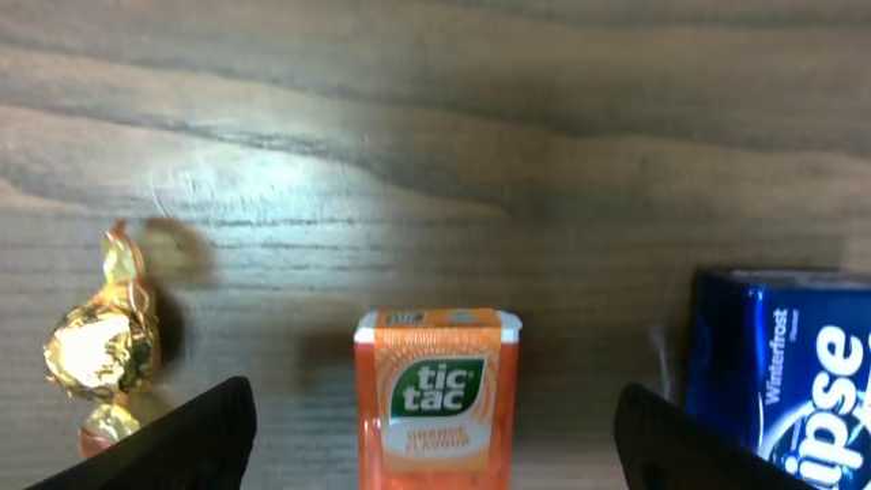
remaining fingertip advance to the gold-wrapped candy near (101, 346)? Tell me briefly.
Something like 0.7 cm.

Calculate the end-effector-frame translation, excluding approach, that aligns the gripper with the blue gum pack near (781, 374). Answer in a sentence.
Translate 8.2 cm right and 0.4 cm up.

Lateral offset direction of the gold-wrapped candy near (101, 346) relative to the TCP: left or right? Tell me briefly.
The gold-wrapped candy near (101, 346)? left.

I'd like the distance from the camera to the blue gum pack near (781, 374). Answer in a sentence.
The camera is 10.1 cm from the blue gum pack near (781, 374).

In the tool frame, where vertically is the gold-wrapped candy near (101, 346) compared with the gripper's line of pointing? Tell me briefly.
Target offset 1.0 cm up.

